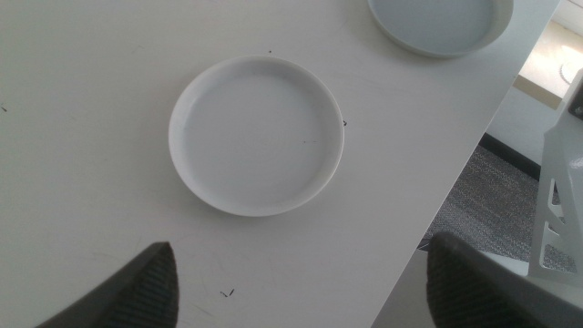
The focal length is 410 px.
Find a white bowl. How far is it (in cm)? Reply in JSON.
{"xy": [257, 136], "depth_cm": 43.0}
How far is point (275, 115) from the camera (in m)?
0.441
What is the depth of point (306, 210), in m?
0.412
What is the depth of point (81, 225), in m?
0.405
